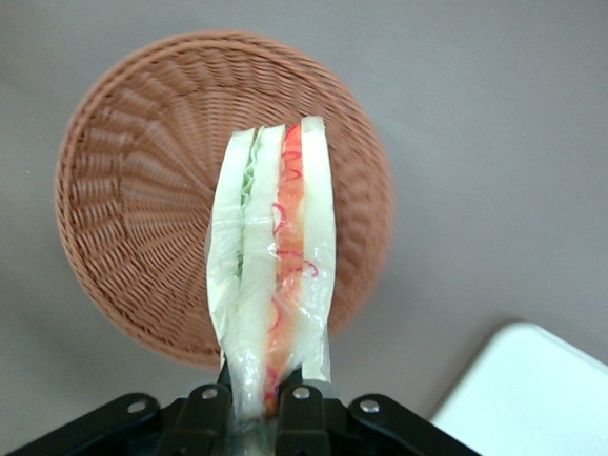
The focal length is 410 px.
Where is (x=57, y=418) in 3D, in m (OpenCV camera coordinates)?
(-0.281, 0.217, 0.456)

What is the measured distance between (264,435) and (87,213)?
12.61 inches

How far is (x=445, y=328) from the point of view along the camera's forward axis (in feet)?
1.37

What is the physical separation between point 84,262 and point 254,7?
0.28 meters

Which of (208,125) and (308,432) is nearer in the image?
(308,432)

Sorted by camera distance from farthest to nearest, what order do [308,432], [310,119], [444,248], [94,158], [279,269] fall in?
[444,248], [94,158], [310,119], [279,269], [308,432]

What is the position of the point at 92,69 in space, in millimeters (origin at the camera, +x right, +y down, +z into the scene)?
(-202, -151, 385)

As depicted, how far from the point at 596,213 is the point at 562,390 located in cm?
18.4

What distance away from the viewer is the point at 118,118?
14.11 inches

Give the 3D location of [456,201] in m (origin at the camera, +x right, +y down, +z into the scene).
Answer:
(0.146, -0.026, 0.393)

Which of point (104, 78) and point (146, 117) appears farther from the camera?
point (146, 117)

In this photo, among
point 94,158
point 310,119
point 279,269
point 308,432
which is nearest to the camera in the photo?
point 308,432

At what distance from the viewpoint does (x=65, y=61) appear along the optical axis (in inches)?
15.15

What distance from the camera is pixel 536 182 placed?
387 mm

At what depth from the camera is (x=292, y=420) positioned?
0.10 meters

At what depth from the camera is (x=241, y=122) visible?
1.225 ft

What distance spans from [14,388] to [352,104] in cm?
47.7

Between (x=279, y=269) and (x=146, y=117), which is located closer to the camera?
(x=279, y=269)

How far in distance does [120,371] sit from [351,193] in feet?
1.04

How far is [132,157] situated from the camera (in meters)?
0.39

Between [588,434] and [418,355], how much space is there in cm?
19.8

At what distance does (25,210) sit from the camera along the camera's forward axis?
0.41 m

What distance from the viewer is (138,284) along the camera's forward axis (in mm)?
396
